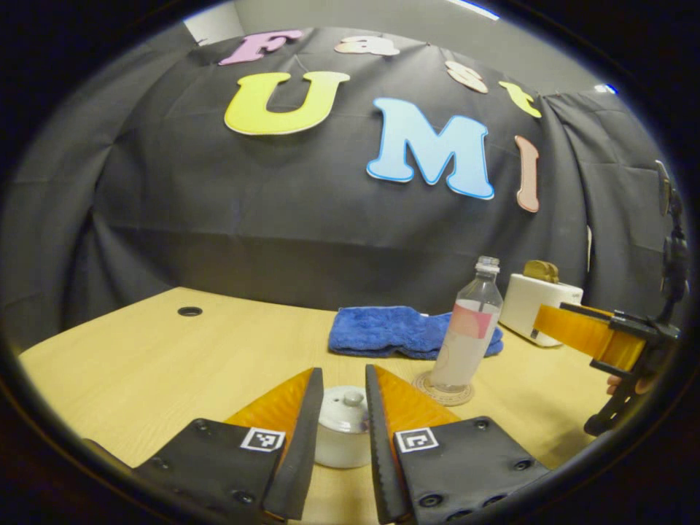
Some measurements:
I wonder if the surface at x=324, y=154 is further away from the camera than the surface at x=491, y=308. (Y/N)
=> Y.
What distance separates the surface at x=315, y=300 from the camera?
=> The range from the camera to the surface at x=315, y=300 is 0.584 meters.
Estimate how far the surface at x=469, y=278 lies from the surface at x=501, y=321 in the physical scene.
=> As the crow flies, the surface at x=501, y=321 to the surface at x=469, y=278 is 0.186 meters.
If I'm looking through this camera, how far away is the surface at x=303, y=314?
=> Looking through the camera, the surface at x=303, y=314 is about 0.539 meters away.
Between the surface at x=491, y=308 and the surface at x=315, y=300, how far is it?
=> The actual distance between the surface at x=315, y=300 and the surface at x=491, y=308 is close to 0.436 meters.
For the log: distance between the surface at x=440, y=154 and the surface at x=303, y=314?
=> Measured in 3D, the distance from the surface at x=440, y=154 to the surface at x=303, y=314 is 0.604 meters.
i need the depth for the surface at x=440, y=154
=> Along the camera's viewing axis, the surface at x=440, y=154 is 0.548 meters out.
